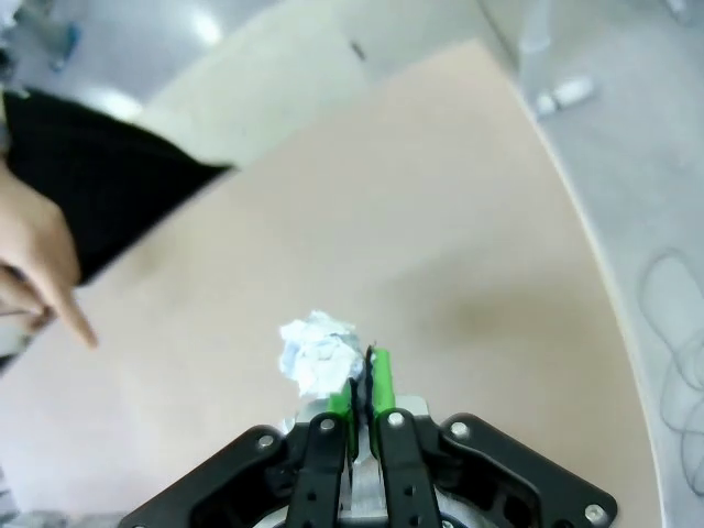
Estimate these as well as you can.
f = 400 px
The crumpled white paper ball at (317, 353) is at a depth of 13 cm.
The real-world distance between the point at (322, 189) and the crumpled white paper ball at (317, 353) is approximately 19 cm.
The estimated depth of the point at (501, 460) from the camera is 9 cm.
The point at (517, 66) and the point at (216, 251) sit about 112 cm from each other.
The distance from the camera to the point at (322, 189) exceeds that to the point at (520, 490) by 22 cm.
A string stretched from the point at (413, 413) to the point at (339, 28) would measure 146 cm.
